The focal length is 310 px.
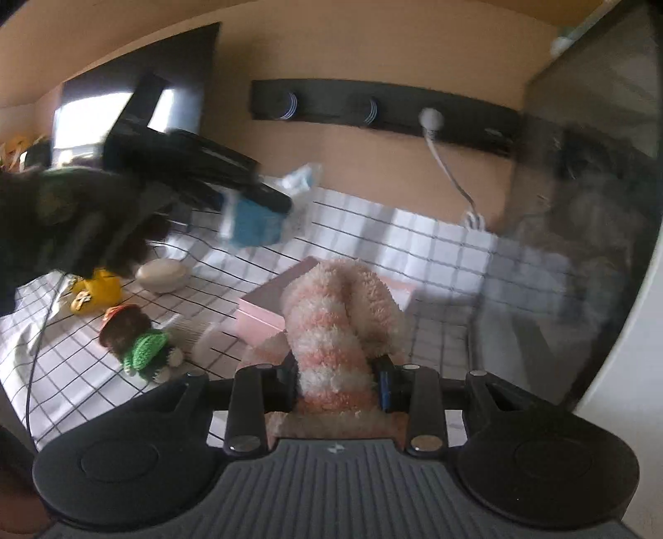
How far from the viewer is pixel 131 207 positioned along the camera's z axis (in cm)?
18.0

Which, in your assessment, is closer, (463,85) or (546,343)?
(546,343)

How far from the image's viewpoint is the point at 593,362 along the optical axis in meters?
0.134

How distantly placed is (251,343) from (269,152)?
38.7 cm

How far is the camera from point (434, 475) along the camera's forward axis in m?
0.048

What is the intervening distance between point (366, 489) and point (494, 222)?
521 mm

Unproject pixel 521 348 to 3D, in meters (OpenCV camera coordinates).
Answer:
(0.182, 0.068, 0.263)

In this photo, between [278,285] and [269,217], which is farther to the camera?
[278,285]

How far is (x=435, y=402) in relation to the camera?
7.1 cm

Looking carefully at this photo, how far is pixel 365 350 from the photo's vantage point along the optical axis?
0.111 metres

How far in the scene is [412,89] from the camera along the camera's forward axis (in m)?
0.446

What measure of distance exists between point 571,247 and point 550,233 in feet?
0.189

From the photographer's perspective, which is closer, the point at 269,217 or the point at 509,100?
the point at 269,217

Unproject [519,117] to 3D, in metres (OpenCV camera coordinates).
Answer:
(0.300, -0.266, 0.396)

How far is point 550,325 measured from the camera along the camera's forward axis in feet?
0.706

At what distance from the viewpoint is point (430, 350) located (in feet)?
1.476

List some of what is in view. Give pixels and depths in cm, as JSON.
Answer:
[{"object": "pale oval dish", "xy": [162, 275], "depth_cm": 47.4}, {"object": "yellow toy", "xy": [97, 292], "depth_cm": 38.9}, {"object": "checked cloth", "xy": [83, 373], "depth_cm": 28.7}, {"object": "fluffy pink-and-white striped sock", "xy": [331, 327], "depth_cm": 10.8}, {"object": "knitted doll", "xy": [137, 336], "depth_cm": 31.8}, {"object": "tan wall", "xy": [373, 174], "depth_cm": 53.5}]

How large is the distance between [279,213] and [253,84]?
0.429 metres
